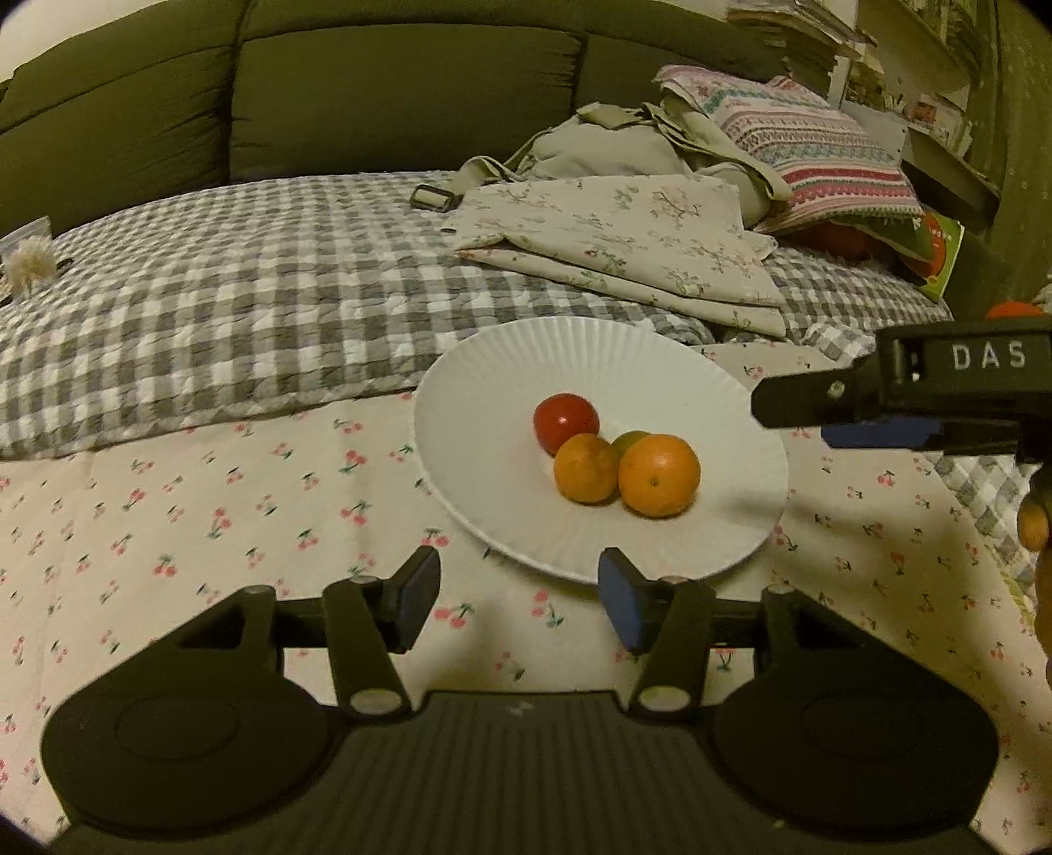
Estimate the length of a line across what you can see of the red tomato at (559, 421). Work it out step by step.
Actual span ≈ 3.7 cm
Edges: (535, 435), (592, 405)
Span in pixels = √((592 - 535)² + (435 - 405)²) = 64 px
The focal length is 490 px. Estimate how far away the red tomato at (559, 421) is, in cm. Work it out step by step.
Distance = focal length × actual span / span in pixels = 490 × 3.7 / 64 = 28.3 cm
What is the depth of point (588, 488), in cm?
24.4
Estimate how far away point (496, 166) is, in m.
0.569
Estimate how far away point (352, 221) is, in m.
0.427
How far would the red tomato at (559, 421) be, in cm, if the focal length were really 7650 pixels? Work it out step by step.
Distance = focal length × actual span / span in pixels = 7650 × 3.7 / 64 = 442.3 cm
